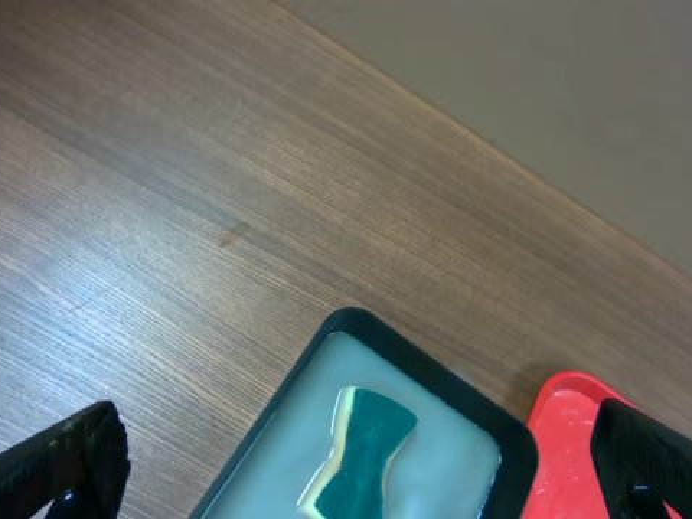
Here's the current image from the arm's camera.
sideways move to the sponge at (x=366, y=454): right by 4 mm
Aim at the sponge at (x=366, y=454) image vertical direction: down
